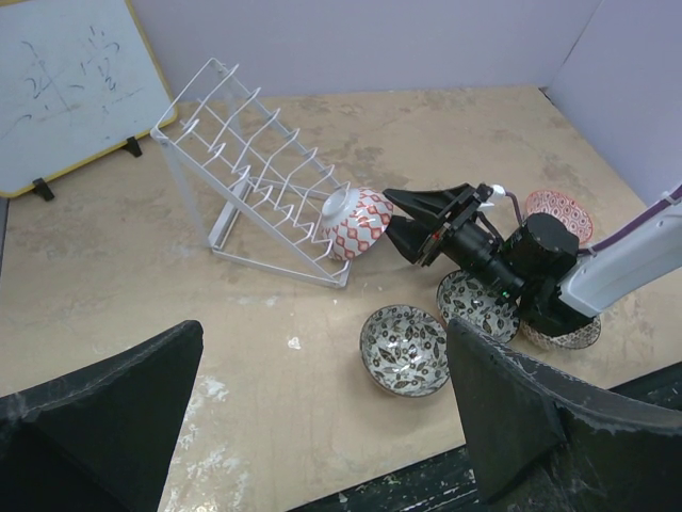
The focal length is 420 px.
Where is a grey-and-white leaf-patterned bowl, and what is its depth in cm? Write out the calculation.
Position in the image: (401, 336)
Edge pixels: (399, 305), (407, 396)
Size in the image = sqrt((407 - 399)^2 + (396 - 305)^2) = 91 px
Physical size: about 11.1 cm
Depth = focal length * physical size / size in the image = 420 * 11.1 / 91 = 51.2 cm
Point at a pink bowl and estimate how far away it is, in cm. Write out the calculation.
Position in the image: (555, 203)
Edge pixels: (528, 195), (593, 230)
Size in the image = sqrt((593 - 528)^2 + (230 - 195)^2) = 74 px
Physical size: about 12.4 cm
Depth = focal length * physical size / size in the image = 420 * 12.4 / 74 = 70.4 cm
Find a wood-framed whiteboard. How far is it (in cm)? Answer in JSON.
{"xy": [83, 88], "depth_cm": 60.4}
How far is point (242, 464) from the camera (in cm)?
45.0
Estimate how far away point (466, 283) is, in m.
0.588
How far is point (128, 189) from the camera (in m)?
0.638
